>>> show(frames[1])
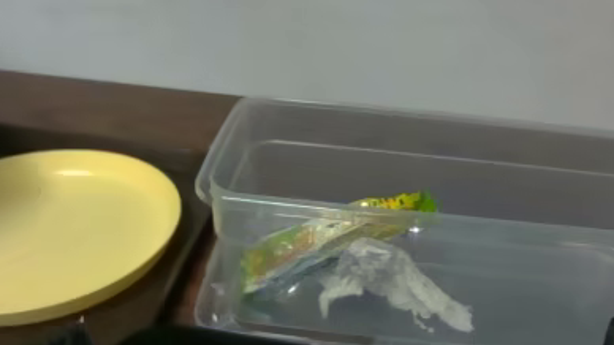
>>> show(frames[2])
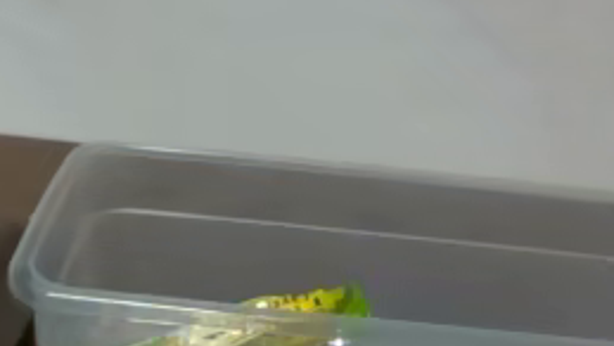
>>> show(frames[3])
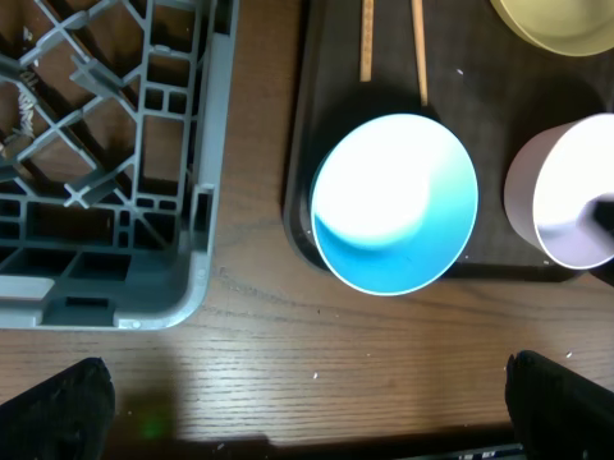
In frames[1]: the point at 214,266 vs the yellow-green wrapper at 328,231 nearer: yellow-green wrapper at 328,231
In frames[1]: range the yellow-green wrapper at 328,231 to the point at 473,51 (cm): 37
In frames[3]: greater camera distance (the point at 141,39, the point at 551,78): point at 551,78
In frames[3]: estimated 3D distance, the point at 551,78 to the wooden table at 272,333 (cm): 30
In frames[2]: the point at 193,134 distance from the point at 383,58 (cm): 15
